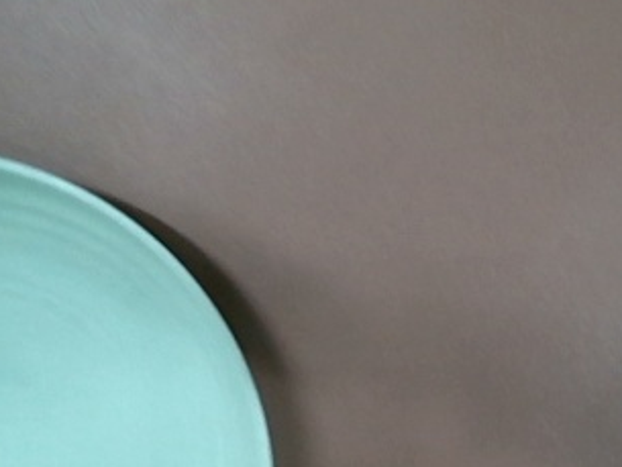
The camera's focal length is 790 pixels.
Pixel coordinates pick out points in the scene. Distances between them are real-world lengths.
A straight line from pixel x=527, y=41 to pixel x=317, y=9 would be 2.7 in long.
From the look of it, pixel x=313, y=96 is 10.2 in from the camera.
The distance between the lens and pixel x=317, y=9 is 10.2 in.
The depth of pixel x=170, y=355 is 10.2 in.
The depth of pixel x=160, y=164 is 10.4 in.
